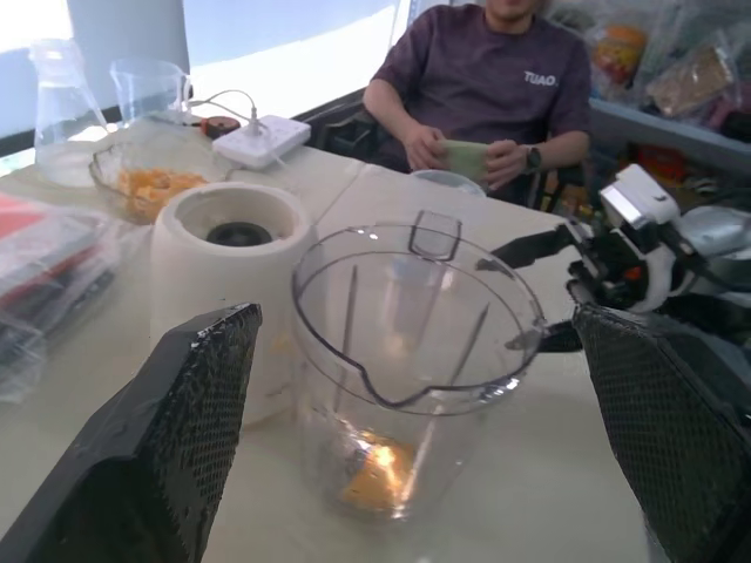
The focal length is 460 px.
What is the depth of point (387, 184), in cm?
73.4
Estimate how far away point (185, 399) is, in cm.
6.5
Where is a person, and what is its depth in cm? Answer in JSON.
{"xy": [493, 76], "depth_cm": 105.2}
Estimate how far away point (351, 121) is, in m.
1.09
